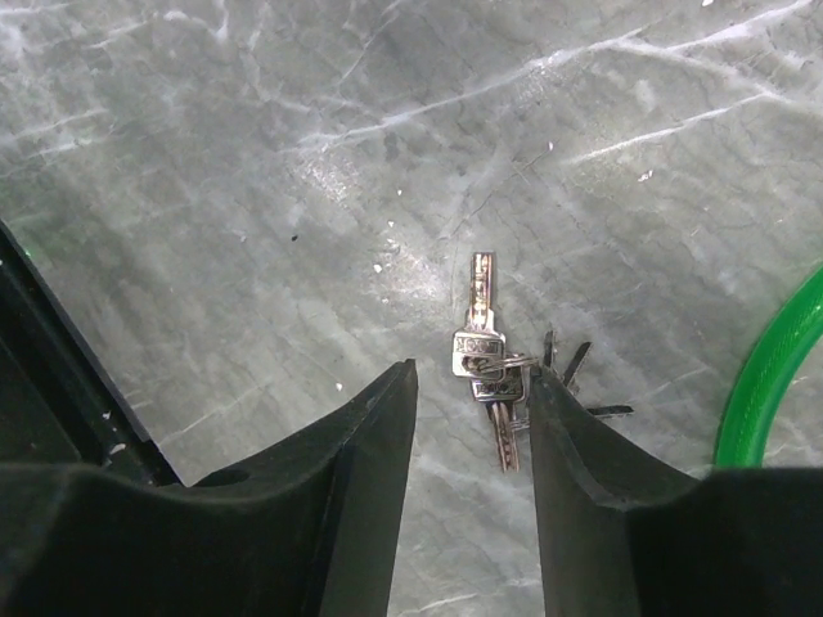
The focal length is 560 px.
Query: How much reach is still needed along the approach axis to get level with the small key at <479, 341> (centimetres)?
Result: roughly 2.6 centimetres
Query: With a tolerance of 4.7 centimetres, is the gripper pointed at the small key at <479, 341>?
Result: yes
